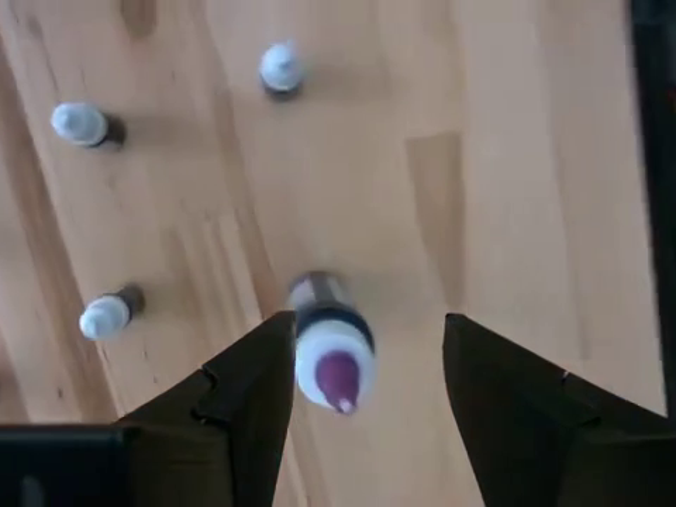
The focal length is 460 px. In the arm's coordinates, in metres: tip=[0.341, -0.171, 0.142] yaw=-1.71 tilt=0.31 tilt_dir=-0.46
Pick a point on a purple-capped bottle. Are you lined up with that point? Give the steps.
Purple-capped bottle: pixel (334, 337)
Where the gripper would land: (341, 293)
Offset right in the image ≈ -0.006 m
Offset up in the image ≈ -0.010 m
Image right, in the arm's axes = (cos(yaw), sin(yaw)) = (cos(-1.71), sin(-1.71)) = (-0.139, -0.990)
Image up, in the arm's axes = (-sin(yaw), cos(yaw)) = (0.990, -0.139)
Move = offset right * image right + offset up * image up = -0.006 * (-0.139, -0.990) + (-0.010) * (0.990, -0.139) = (-0.009, 0.007) m
Target = tip + move = (0.341, -0.171) + (-0.009, 0.007) = (0.332, -0.164) m
Length of the move = sqrt((-0.009)^2 + 0.007^2) = 0.011 m
Lined up (within 0.02 m)? 0.011 < 0.02, so yes
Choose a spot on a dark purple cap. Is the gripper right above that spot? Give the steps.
Dark purple cap: pixel (337, 365)
Where the gripper would land: (341, 293)
Offset right in the image ≈ -0.006 m
Offset up in the image ≈ -0.017 m
Image right, in the arm's axes = (cos(yaw), sin(yaw)) = (cos(-1.71), sin(-1.71)) = (-0.139, -0.990)
Image up, in the arm's axes = (-sin(yaw), cos(yaw)) = (0.990, -0.139)
Move = offset right * image right + offset up * image up = -0.006 * (-0.139, -0.990) + (-0.017) * (0.990, -0.139) = (-0.016, 0.008) m
Target = tip + move = (0.341, -0.171) + (-0.016, 0.008) = (0.325, -0.163) m
Length of the move = sqrt((-0.016)^2 + 0.008^2) = 0.018 m
Lined up (within 0.02 m)? 0.018 < 0.02, so yes
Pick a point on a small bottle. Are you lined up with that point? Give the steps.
Small bottle: pixel (109, 314)
Where the gripper would land: (341, 293)
Offset right in the image ≈ -0.101 m
Offset up in the image ≈ -0.011 m
Image right, in the arm's axes = (cos(yaw), sin(yaw)) = (cos(-1.71), sin(-1.71)) = (-0.139, -0.990)
Image up, in the arm's axes = (-sin(yaw), cos(yaw)) = (0.990, -0.139)
Move = offset right * image right + offset up * image up = -0.101 * (-0.139, -0.990) + (-0.011) * (0.990, -0.139) = (0.003, 0.102) m
Target = tip + move = (0.341, -0.171) + (0.003, 0.102) = (0.344, -0.069) m
Length of the move = sqrt(0.003^2 + 0.102^2) = 0.102 m
Lined up (within 0.02 m)? 0.102 >= 0.02, so no
